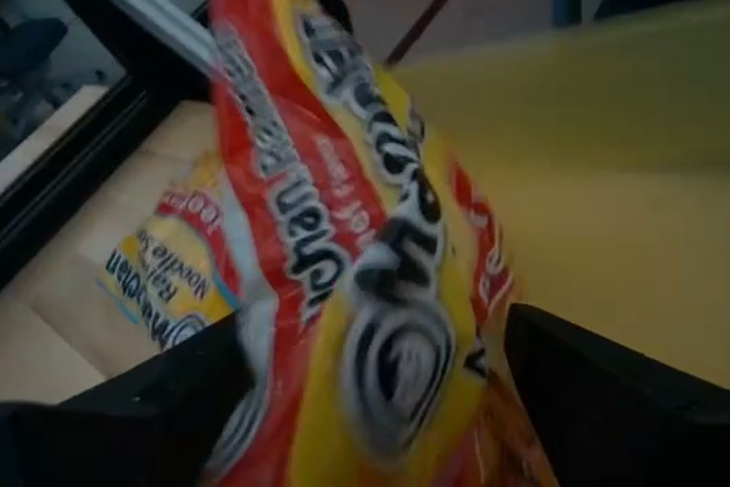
Does the TCP fall short of the tray at pixel column 67, row 291 after 10 centimetres along its heading? (Y/N) Y.
do i go right to grab the tray at pixel column 67, row 291? (Y/N) N.
